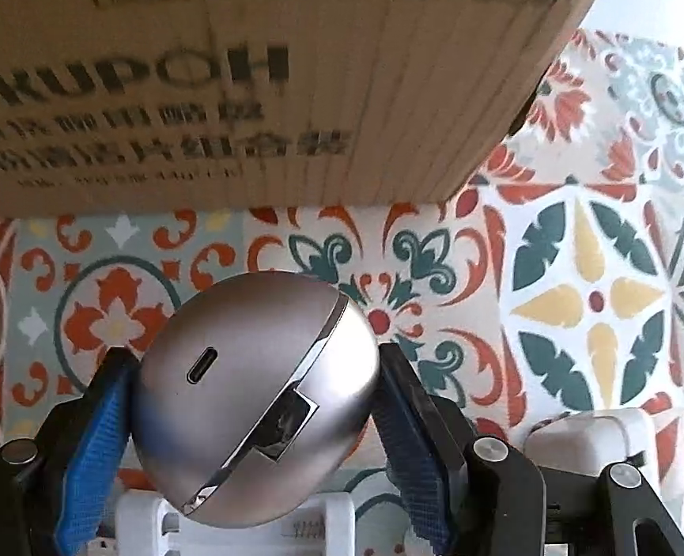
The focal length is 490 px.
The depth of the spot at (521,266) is 0.18m.
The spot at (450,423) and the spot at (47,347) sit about 0.14m from each other.
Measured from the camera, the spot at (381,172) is 0.14m away.
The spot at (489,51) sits 0.08m from the camera.
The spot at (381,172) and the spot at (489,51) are 0.06m apart.
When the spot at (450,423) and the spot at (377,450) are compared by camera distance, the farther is the spot at (377,450).
